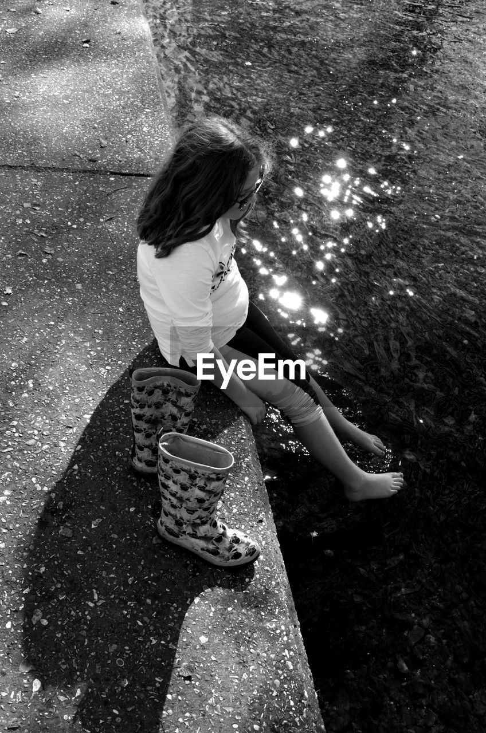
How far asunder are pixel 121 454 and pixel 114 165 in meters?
2.02

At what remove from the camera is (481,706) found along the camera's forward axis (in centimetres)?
211

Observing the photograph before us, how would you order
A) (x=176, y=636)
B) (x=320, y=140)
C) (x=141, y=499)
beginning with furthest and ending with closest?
(x=320, y=140), (x=141, y=499), (x=176, y=636)

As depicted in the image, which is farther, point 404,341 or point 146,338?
point 404,341

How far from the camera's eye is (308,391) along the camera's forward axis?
252 centimetres

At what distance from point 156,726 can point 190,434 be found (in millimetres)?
1025

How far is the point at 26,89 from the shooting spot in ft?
13.1

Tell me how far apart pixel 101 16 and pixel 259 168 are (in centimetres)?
374

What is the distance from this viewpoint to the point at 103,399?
7.94 ft

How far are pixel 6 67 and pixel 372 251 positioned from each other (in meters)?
2.79

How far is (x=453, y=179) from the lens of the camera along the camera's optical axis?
13.5ft

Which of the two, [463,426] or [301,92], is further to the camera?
[301,92]

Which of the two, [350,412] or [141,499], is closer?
[141,499]

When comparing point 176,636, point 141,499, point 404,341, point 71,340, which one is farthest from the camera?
point 404,341

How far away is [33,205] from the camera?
3188mm

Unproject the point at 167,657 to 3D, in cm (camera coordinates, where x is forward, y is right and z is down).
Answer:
(176, -22, 84)

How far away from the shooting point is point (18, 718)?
62.3 inches

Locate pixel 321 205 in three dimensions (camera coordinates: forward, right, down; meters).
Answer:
(3.81, 0.49, -1.00)

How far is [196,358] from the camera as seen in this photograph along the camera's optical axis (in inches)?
89.9

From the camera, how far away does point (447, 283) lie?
3.46 m

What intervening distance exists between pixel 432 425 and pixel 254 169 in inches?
58.9

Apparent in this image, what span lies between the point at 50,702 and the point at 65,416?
1.01 m

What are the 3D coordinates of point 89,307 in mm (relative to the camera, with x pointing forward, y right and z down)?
(2777, -698, -266)
